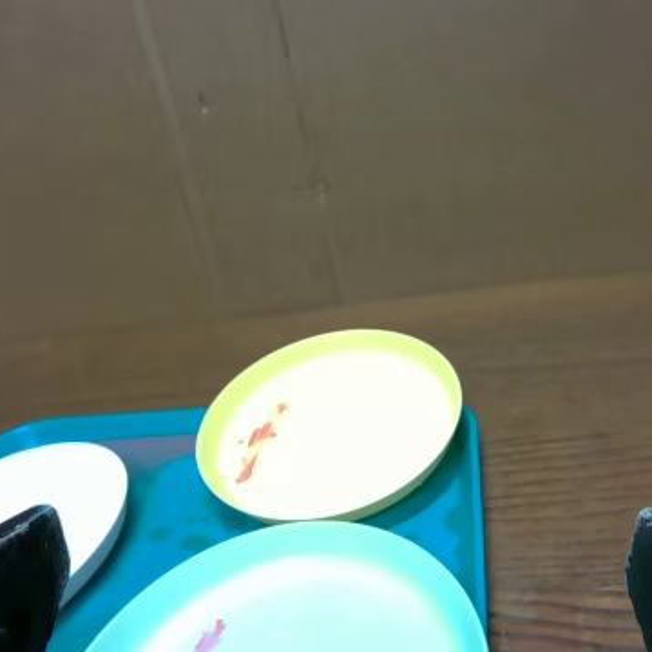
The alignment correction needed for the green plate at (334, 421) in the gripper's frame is 0.9cm left and 17.0cm down.
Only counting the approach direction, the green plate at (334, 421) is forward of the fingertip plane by 28.6cm.
